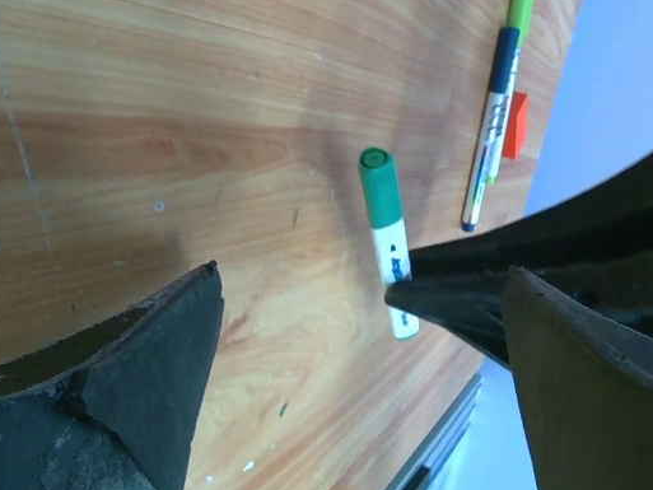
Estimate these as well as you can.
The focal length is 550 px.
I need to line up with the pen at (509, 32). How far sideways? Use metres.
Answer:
right: 0.090 meters
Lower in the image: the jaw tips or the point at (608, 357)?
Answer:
the point at (608, 357)
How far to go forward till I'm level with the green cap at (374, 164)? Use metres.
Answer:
0.046 meters
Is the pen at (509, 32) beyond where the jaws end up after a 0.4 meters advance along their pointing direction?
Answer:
nope
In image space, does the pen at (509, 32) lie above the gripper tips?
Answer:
yep
